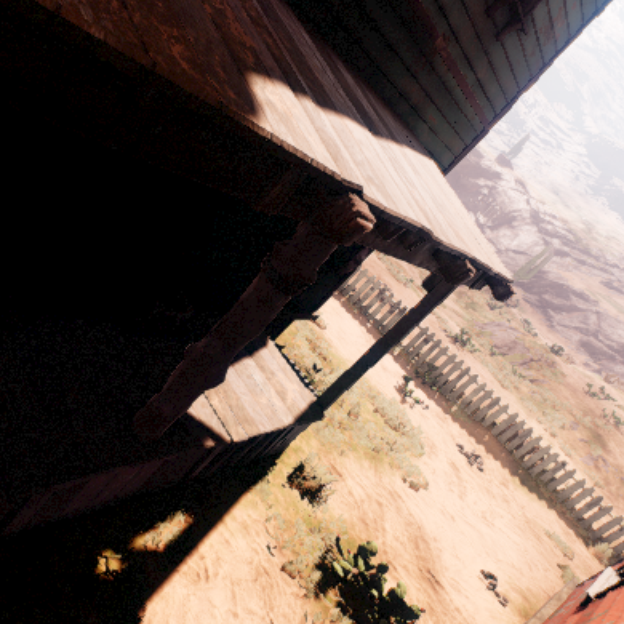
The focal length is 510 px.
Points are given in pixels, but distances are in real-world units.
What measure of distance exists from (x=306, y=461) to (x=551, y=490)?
29.7ft

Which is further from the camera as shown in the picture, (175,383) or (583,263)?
(583,263)

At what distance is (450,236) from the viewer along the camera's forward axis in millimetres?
3655

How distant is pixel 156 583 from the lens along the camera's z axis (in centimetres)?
433

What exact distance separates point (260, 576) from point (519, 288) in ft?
150

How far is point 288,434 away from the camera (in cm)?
651

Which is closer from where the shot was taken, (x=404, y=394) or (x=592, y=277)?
(x=404, y=394)

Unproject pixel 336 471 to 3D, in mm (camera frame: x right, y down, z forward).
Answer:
(317, 2328, 7718)

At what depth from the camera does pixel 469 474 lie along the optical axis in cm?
1145

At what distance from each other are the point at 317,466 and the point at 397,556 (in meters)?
1.57

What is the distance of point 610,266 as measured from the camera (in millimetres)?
56455

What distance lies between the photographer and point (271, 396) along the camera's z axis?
19.9 ft

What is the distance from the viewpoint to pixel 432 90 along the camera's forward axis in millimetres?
6204

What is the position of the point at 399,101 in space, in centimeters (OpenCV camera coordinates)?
(97, -243, 596)

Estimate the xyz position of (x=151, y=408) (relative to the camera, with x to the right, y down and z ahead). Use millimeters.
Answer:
(-1292, 765, 3978)

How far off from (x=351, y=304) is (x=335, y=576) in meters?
9.28

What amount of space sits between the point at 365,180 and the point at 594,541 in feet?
44.4

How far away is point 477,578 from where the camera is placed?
27.1ft

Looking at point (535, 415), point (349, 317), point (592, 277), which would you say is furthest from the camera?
point (592, 277)

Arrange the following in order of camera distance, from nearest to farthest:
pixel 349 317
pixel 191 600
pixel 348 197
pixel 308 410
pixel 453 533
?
pixel 348 197, pixel 191 600, pixel 308 410, pixel 453 533, pixel 349 317

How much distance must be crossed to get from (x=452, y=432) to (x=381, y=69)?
9.42m

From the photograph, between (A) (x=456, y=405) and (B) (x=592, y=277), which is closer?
(A) (x=456, y=405)

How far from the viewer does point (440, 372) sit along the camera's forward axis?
14.2 meters
